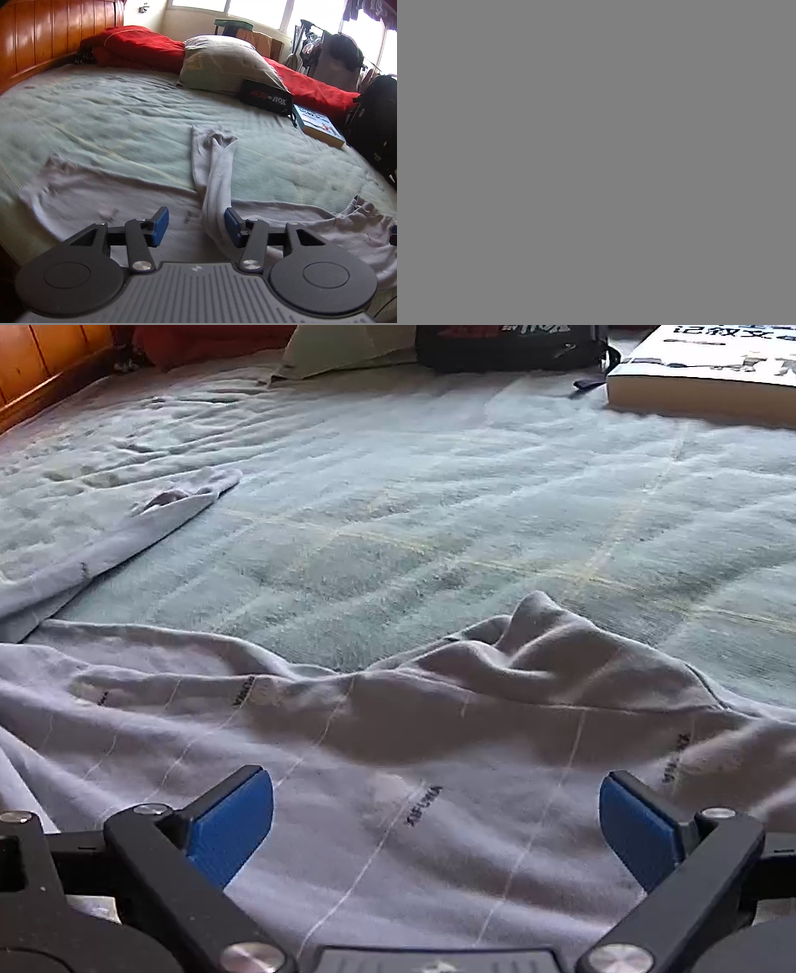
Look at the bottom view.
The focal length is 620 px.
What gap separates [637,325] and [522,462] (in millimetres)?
407

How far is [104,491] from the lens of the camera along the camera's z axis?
57.7 centimetres

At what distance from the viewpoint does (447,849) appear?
20.1cm

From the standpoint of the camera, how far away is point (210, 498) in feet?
1.564

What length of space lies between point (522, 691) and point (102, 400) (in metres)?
1.134

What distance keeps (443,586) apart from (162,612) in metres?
0.176

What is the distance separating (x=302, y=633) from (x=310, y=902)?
0.152m

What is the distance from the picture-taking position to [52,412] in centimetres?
113.3

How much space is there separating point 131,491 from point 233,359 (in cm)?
52.9

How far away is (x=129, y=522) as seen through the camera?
461 millimetres

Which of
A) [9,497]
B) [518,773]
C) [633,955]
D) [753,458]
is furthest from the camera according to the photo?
[9,497]

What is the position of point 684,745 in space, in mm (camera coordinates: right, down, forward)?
(97, 34, 197)

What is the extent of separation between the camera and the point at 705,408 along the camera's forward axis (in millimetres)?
431

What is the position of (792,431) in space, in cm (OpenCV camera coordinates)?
(28.7, -16.0, 37.3)

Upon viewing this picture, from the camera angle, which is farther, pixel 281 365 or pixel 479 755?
pixel 281 365

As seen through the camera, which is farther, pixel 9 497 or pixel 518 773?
pixel 9 497

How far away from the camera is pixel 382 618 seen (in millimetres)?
309

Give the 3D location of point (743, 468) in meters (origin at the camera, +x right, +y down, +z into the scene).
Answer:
(0.221, -0.116, 0.346)

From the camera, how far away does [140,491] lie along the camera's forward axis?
546mm

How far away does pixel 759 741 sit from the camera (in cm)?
17.8

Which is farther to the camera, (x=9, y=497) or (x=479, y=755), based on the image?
(x=9, y=497)

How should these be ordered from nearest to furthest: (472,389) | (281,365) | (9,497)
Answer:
(472,389), (9,497), (281,365)

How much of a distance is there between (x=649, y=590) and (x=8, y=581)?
0.507 metres
